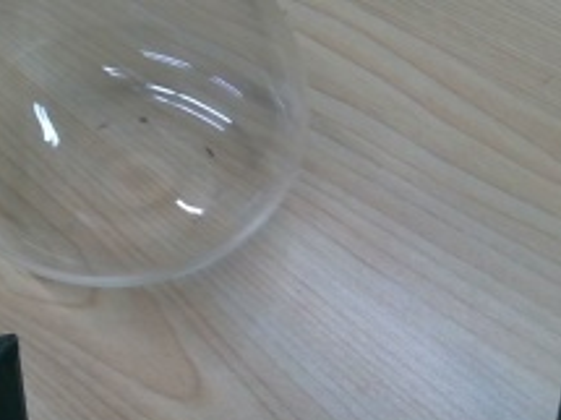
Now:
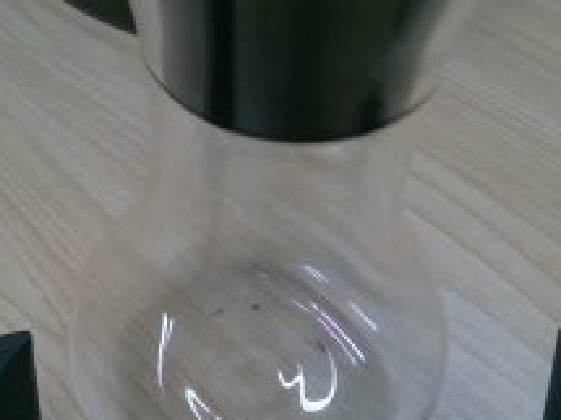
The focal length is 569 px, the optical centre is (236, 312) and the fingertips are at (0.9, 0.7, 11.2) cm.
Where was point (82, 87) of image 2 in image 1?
out of view
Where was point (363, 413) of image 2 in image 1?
[244, 204]
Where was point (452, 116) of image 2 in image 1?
out of view
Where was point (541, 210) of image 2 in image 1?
[441, 31]
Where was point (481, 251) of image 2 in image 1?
[377, 67]
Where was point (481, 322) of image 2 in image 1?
[374, 127]
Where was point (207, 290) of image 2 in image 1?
[89, 105]
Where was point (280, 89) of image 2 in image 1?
out of view
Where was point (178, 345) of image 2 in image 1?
[61, 157]
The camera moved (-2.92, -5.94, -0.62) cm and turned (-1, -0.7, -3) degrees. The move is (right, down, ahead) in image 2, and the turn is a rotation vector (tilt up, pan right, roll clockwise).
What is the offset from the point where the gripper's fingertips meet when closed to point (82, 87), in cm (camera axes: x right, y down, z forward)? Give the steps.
Match in image 1: out of view, so can't triangulate
Depth by eye ≈ 21.9 cm
Right of the camera = (x − centre x) × depth ÷ focal length = (82 − 236) × 21.9 ÷ 569 = -5.9 cm
Down from the camera = (y − centre y) × depth ÷ focal length = (87 − 312) × 21.9 ÷ 569 = -8.7 cm
From the fingertips = (right, down, depth) − fingertips = (-5.9, -8.7, 21.9) − (0.9, 0.7, 11.2) = (-6.8, -9.4, 10.7) cm
If I closed now, would that point be between the fingertips? no
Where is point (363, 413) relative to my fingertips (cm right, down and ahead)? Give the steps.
Match in image 1: (244, 204)
Lens distortion: small
Corrected for the turn = (244, 204) rotated by (1, 0.7, 3) degrees = (257, 194)
Shift in y = 194 − 413 = -219 px
Pixels from centre = 194 − 312 = -118 px
Depth = (focal length × move down − pixels from centre × move ahead) ÷ shift = (569 × (-5.94) − (-118) × (-0.62)) ÷ (-219) = (-3379.86 − 73.16) ÷ (-219) = -3453.02 ÷ (-219) = 15.8 cm
Right of the camera = (x − centre x) × depth ÷ focal length = (363 − 236) × 15.8 ÷ 569 = 3.5 cm
Down from the camera = (y − centre y) × depth ÷ focal length = (413 − 312) × 15.8 ÷ 569 = 2.8 cm
From the fingertips = (right, down, depth) − fingertips = (3.5, 2.8, 15.8) − (0.9, 0.7, 11.2) = (2.6, 2.1, 4.6) cm
If I closed now, would that point be between the fingertips? no
